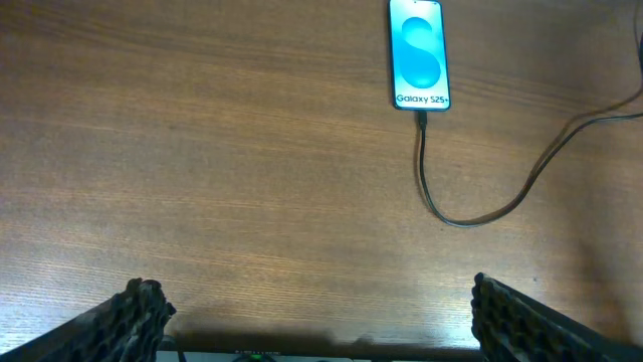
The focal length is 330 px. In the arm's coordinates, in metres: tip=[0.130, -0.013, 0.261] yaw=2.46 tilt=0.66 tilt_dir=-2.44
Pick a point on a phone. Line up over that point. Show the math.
Phone: at (416, 29)
Spot straight below the gripper: (284, 258)
Offset right in the image ≈ 0.163 m
Offset up in the image ≈ 0.299 m
Image right, in the arm's axes = (cos(yaw), sin(yaw)) = (cos(2.46), sin(2.46)) = (-0.777, 0.630)
Image up, in the arm's axes = (-sin(yaw), cos(yaw)) = (-0.630, -0.777)
Move = offset right × image right + offset up × image up = 0.163 × (-0.777, 0.630) + 0.299 × (-0.630, -0.777) = (-0.315, -0.130) m
Target = tip + move = (0.130, -0.013) + (-0.315, -0.130) = (-0.185, -0.143) m
Distance to move = √((-0.315)² + (-0.130)²) = 0.341 m
Lined up to begin with (within 0.02 m)? 0.341 ≥ 0.02, so no
